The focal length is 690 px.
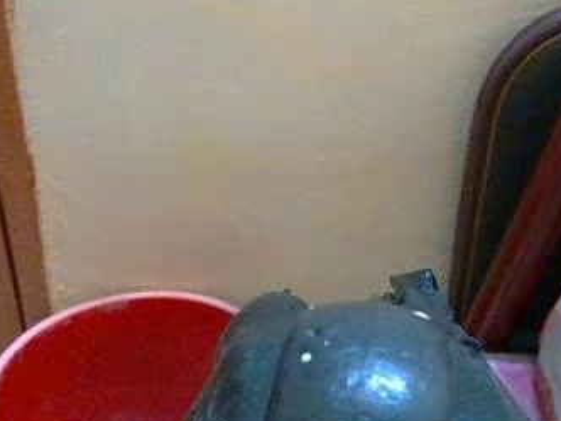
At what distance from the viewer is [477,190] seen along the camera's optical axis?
659mm

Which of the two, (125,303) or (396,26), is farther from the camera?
(125,303)

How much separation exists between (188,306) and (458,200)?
319mm

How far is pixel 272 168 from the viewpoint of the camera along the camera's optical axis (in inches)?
28.09

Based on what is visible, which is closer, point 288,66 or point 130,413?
point 288,66

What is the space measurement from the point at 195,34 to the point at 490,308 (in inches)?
15.01

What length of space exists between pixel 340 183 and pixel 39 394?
40.2cm

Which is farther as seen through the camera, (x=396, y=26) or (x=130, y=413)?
(x=130, y=413)

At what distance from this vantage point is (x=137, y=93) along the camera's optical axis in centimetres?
65.7

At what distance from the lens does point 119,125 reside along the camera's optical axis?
2.219ft

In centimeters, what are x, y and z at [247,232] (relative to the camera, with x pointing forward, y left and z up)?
(76.2, 3.6, -2.5)

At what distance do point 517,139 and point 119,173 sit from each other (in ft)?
1.272

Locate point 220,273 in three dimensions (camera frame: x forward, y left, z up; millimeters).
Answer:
(793, 69, -73)

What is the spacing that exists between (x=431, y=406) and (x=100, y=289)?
77.7 centimetres

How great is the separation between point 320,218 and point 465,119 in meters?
0.183

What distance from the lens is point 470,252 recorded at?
27.01 inches

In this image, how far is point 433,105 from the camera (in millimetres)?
686

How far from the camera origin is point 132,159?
2.292 feet

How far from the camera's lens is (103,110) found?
0.666m

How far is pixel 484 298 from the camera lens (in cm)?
67.5

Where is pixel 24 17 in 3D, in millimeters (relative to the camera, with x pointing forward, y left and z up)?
(611, 221, 165)
